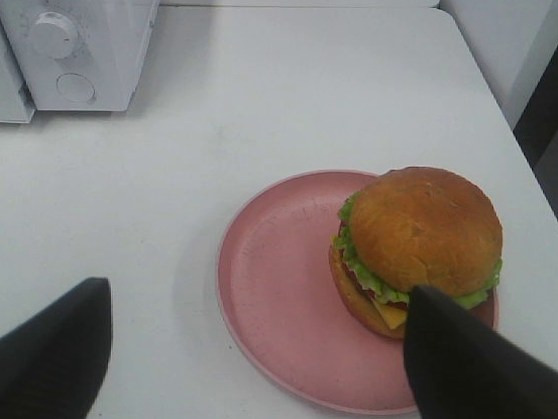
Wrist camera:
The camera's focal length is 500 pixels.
> On a mirror-reversed display of this view, which side of the round door button at (75, 87) would the burger at (422, 226) show up on, left or right?
Left
> Turning the picture a quarter turn clockwise, is the round door button at (75, 87) then above or below the burger at (422, 226)?
Above
